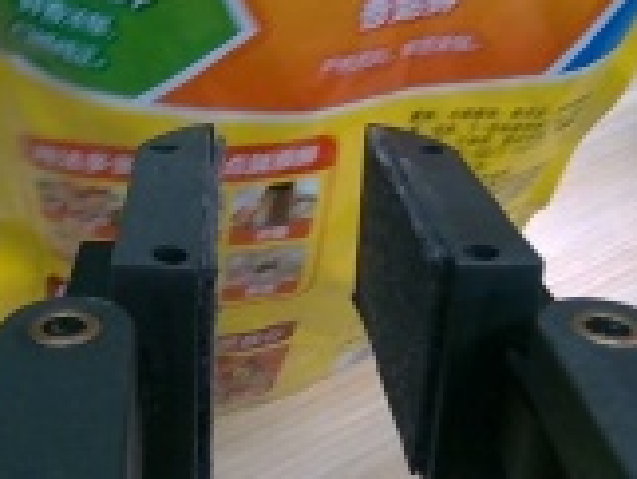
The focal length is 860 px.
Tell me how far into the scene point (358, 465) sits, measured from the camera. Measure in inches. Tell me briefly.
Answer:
Looking through the camera, point (358, 465) is about 8.2 inches away.
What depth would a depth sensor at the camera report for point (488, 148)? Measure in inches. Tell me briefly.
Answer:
The z-distance from the camera to point (488, 148) is 6.0 inches.
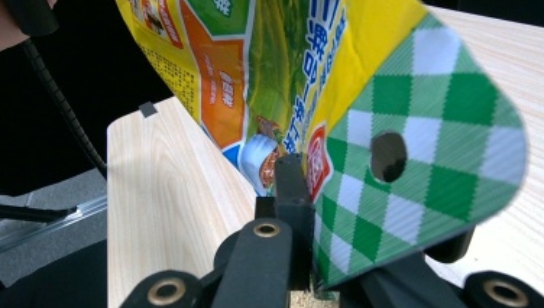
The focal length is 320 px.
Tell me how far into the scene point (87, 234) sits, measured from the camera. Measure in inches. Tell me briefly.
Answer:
Looking through the camera, point (87, 234) is about 46.5 inches away.
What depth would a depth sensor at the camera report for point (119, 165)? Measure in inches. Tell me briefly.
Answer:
The z-distance from the camera to point (119, 165) is 15.3 inches.
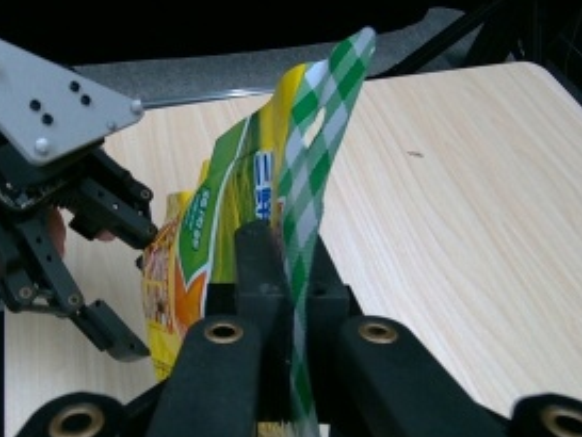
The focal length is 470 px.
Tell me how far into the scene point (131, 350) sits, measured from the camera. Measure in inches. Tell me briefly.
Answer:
Looking through the camera, point (131, 350) is about 8.6 inches away.
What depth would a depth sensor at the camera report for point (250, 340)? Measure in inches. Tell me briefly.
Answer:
The z-distance from the camera to point (250, 340) is 2.7 inches.
